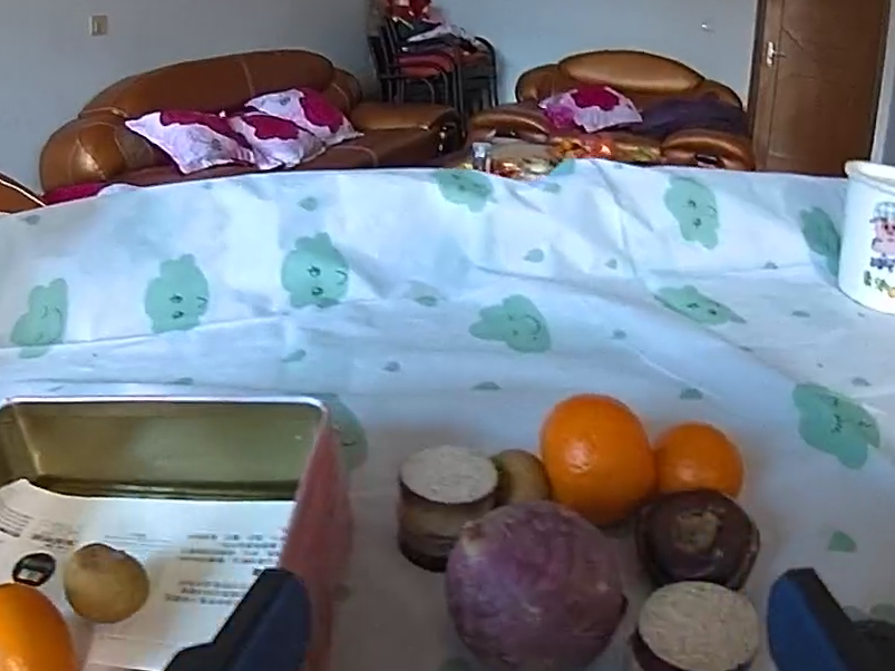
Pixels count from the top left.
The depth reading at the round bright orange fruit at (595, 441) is 23 centimeters.
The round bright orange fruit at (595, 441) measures 4 centimeters across.
